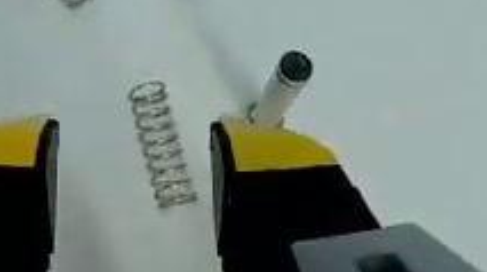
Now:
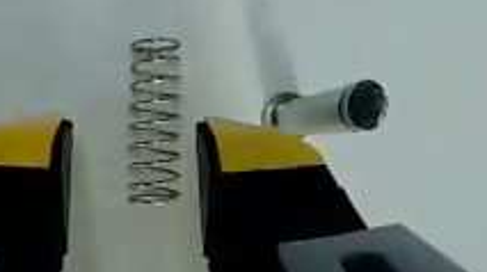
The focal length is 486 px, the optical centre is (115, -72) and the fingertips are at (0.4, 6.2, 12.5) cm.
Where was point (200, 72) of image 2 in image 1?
[186, 112]
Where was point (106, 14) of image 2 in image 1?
[101, 85]
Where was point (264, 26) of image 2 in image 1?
[229, 67]
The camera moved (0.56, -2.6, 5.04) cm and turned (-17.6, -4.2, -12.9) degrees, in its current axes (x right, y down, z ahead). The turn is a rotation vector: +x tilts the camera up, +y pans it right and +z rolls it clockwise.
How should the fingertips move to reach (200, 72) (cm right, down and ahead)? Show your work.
In image 1: (186, 112)
Lens distortion: significant, but it mostly cancels in the depth
With the camera's turn undone = (186, 112) rotated by (17.6, 4.2, 12.9) degrees = (192, -29)
Parallax in y = -29 - 72 = -101 px
Pixels from centre = -29 - (-72) = 43 px
Depth = (focal length * move down - pixels from centre * move ahead) / parallax = (486 * (-2.6) - 43 * 5.04) / (-101) = (-1263.6 - 216.72) / (-101) = -1480.32 / (-101) = 14.7 cm
Right of the camera ~ 2.7 cm
Down from the camera ~ 4.5 cm
Offset = (right, down, depth) - fingertips = (2.7, 4.5, 14.7) - (0.4, 6.2, 12.5) = (2.3, -1.7, 2.2) cm
Between the fingers? no
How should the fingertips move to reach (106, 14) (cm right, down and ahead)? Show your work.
In image 1: (101, 85)
Lens distortion: small
With the camera's turn undone = (101, 85) rotated by (17.6, 4.2, 12.9) degrees = (120, -71)
Parallax in y = -71 - 14 = -85 px
Pixels from centre = -71 - (-72) = 1 px
Depth = (focal length * move down - pixels from centre * move ahead) / parallax = (486 * (-2.6) - 1 * 5.04) / (-85) = (-1263.6 - 5.04) / (-85) = -1268.64 / (-85) = 14.9 cm
Right of the camera = (x - centre x) * depth / focal length = (106 - 115) * 14.9 / 486 = -0.3 cm
Down from the camera = (y - centre y) * depth / focal length = (14 - (-72)) * 14.9 / 486 = 2.6 cm
Offset = (right, down, depth) - fingertips = (-0.3, 2.6, 14.9) - (0.4, 6.2, 12.5) = (-0.7, -3.6, 2.4) cm
Between the fingers? no
